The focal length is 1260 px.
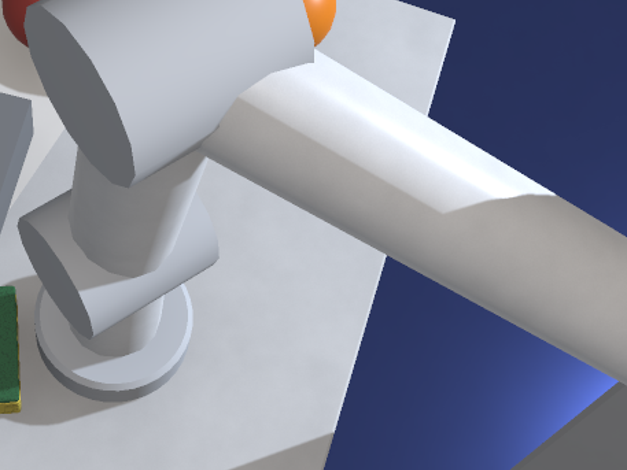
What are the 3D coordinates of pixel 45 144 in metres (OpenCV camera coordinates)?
(-0.210, -0.071, 0.984)

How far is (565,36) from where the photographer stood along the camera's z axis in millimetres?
1913

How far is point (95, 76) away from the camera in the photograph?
19.72 inches

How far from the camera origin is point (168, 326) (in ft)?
2.952

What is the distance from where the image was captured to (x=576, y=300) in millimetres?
615

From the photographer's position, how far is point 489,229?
1.931ft

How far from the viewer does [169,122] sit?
1.691ft

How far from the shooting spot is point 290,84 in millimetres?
542

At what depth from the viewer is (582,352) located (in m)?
0.642

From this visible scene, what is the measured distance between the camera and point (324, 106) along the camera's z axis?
549 mm
